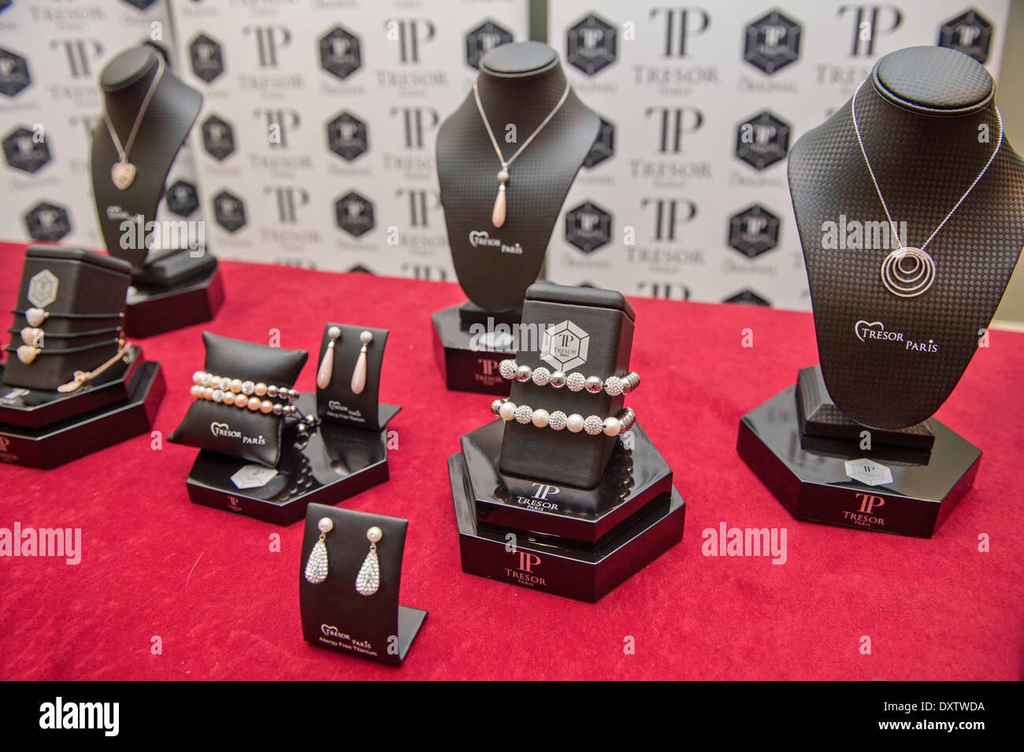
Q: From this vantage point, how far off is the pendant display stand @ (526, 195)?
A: 27.8 in, roughly.
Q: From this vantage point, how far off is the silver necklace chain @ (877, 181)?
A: 22.0 in, roughly.
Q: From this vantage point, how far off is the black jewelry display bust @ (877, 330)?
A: 21.9 in, roughly.
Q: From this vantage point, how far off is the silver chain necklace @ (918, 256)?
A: 21.7 in, roughly.
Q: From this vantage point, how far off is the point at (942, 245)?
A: 21.6 in, roughly.
